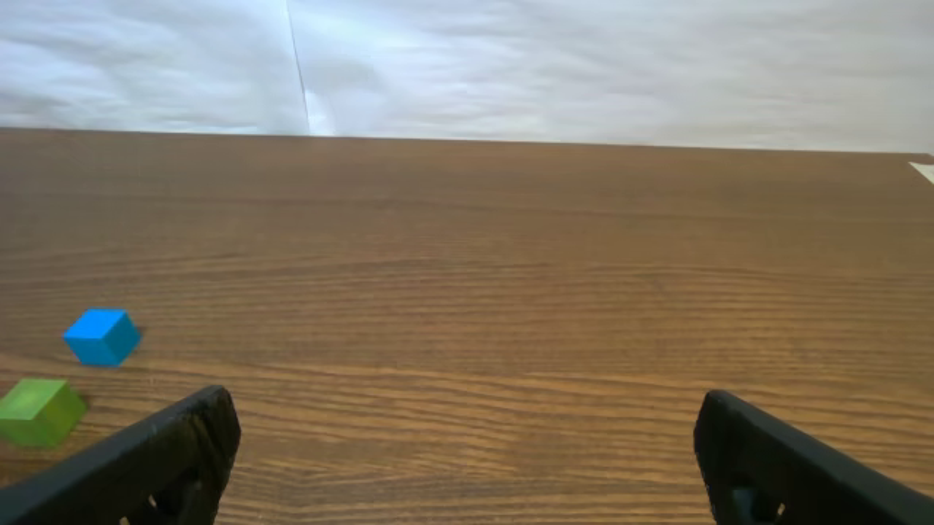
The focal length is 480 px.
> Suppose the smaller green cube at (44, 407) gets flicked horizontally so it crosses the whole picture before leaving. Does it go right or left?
Right
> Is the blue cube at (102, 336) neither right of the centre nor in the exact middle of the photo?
Yes
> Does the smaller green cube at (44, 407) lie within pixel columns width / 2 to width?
No
